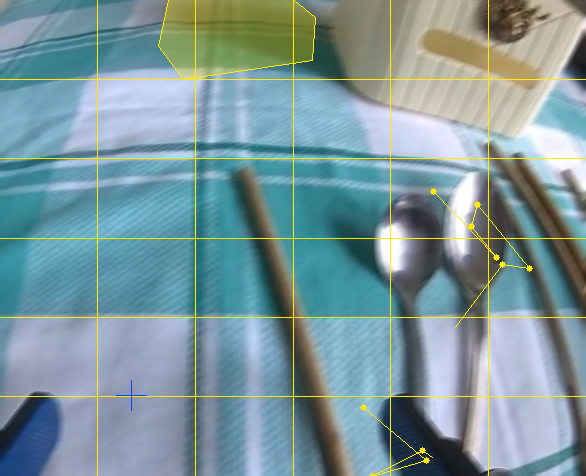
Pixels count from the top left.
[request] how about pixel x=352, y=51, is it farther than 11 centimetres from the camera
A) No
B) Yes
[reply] B)
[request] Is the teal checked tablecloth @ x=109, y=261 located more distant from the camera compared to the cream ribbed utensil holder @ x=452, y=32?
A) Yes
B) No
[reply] B)
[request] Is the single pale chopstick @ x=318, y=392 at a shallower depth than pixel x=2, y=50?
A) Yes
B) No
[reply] A)
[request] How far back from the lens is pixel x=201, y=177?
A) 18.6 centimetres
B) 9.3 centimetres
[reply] A)
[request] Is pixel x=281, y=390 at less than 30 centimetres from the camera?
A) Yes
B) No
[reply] A)
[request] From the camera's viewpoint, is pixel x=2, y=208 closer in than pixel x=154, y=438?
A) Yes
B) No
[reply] B)
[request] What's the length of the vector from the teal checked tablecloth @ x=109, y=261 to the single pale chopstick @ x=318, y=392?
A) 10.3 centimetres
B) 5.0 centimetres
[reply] A)
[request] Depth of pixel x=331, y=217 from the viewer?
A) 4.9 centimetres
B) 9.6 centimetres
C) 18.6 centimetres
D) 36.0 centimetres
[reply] C)
